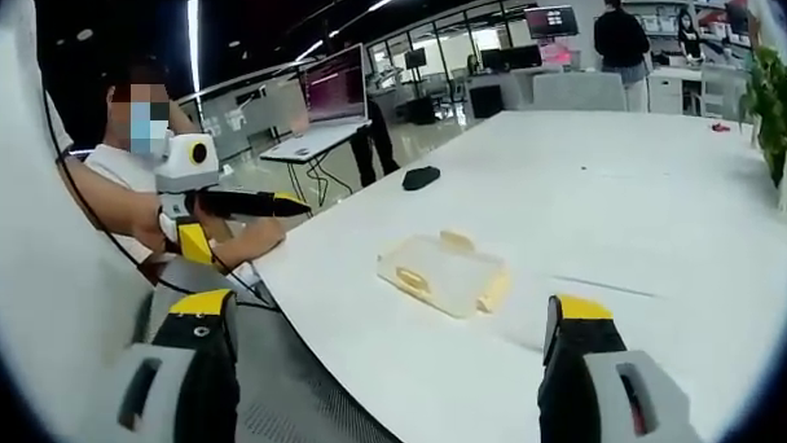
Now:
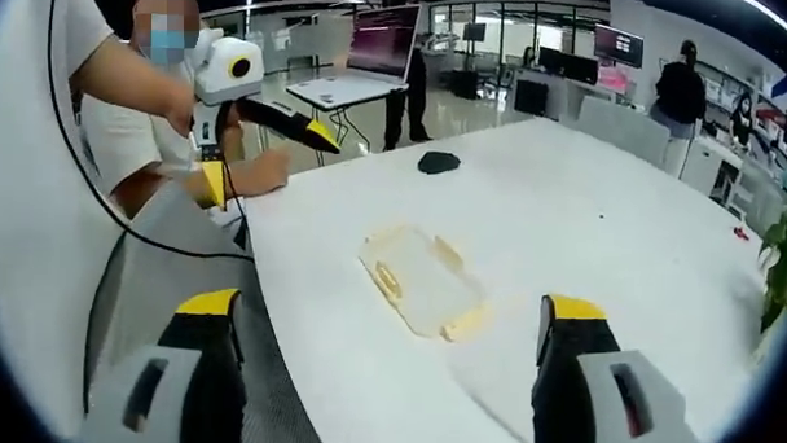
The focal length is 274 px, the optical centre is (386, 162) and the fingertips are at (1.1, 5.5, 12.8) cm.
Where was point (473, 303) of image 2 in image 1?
[495, 272]
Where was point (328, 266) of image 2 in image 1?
[351, 290]
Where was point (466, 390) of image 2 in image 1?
[519, 344]
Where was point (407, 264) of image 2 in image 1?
[423, 262]
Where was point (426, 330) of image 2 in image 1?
[464, 312]
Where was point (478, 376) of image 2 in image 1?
[527, 330]
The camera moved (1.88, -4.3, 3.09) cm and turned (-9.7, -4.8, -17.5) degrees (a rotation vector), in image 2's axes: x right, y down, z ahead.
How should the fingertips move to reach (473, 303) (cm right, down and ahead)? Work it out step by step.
In image 1: (495, 272)
Lens distortion: noticeable, but triangulation still works here
With the camera's turn undone = (495, 272) rotated by (9.7, 4.8, 17.5) degrees = (484, 254)
Shift in y = 254 - 303 = -49 px
Pixels from centre = 254 - 162 = 92 px
Depth = (focal length * move down - pixels from centre * move ahead) / shift = (274 * (-4.3) - 92 * 3.09) / (-49) = (-1178.2 - 284.28) / (-49) = -1462.48 / (-49) = 29.8 cm
Right of the camera: about 10.8 cm
Down from the camera: about 17.6 cm
Offset = (right, down, depth) - fingertips = (10.8, 17.6, 29.8) - (1.1, 5.5, 12.8) = (9.7, 12.1, 17.0) cm
Between the fingers? no
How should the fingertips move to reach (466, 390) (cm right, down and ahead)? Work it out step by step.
In image 1: (519, 344)
Lens distortion: too large to triangulate
Depth by eye: about 19.2 cm
Right of the camera: about 7.9 cm
Down from the camera: about 22.6 cm
Offset = (right, down, depth) - fingertips = (7.9, 22.6, 19.2) - (1.1, 5.5, 12.8) = (6.8, 17.1, 6.4) cm
Between the fingers? no
